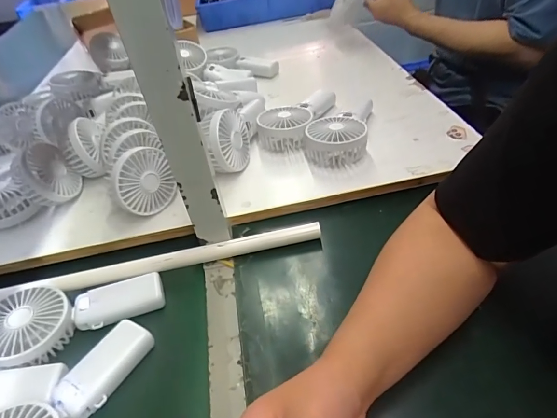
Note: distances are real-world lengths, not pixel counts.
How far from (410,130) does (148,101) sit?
0.41m

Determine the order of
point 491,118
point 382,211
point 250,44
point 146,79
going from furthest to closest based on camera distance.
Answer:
1. point 250,44
2. point 491,118
3. point 382,211
4. point 146,79

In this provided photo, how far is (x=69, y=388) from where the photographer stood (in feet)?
1.10

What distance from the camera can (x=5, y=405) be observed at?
0.34 metres

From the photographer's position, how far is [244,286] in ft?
1.37

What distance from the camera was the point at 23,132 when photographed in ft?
2.08

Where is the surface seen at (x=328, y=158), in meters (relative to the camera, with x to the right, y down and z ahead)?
(0.072, -0.072, 0.527)

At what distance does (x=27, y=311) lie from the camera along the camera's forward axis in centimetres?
39.0

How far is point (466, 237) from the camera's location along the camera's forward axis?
0.35 meters

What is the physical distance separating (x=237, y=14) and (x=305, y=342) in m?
1.02

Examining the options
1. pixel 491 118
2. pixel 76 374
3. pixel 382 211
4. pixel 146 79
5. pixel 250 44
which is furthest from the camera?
pixel 250 44

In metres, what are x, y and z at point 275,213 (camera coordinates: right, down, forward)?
(-0.004, 0.006, 0.493)

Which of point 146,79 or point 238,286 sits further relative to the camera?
point 238,286

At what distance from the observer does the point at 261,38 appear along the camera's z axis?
109.2cm

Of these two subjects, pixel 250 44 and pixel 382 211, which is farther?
pixel 250 44

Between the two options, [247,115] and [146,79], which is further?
[247,115]

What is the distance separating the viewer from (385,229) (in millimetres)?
468

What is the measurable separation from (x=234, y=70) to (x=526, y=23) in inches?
21.85

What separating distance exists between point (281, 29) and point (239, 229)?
820 millimetres

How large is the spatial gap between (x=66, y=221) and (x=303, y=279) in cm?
34.6

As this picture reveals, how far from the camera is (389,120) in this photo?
1.978ft

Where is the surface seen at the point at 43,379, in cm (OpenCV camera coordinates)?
(-22.4, 16.3, 35.4)

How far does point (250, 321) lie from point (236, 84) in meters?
0.47
